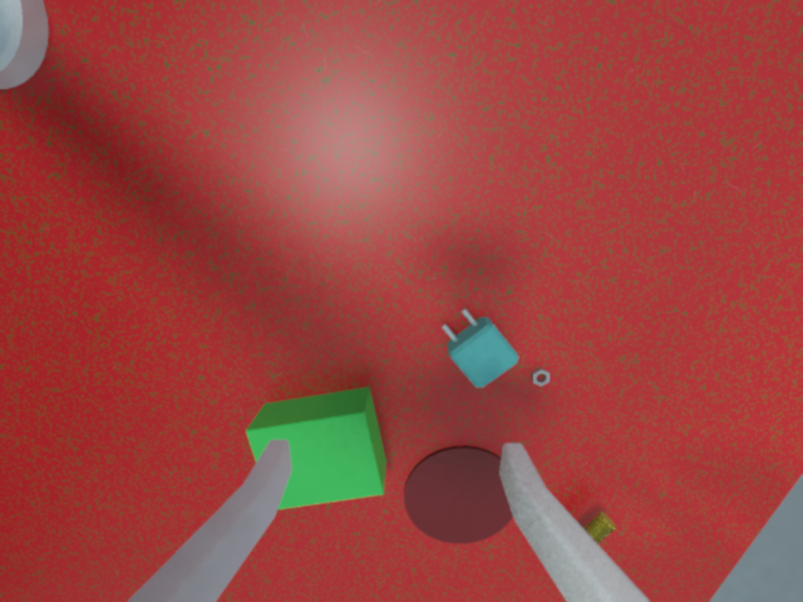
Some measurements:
[request] Is the robot's tool lined up with the charger @ column 481, row 350, allowing 4 centimeters of error?
[reply] No
[request] tool tip to the box @ column 325, row 445, distance please
I need it in centimeters.
[reply] About 14.8 centimeters
[request] What is the remaining forward travel for the fingers to reach the nut @ column 542, row 379 (centimeters)?
[reply] About 14.4 centimeters
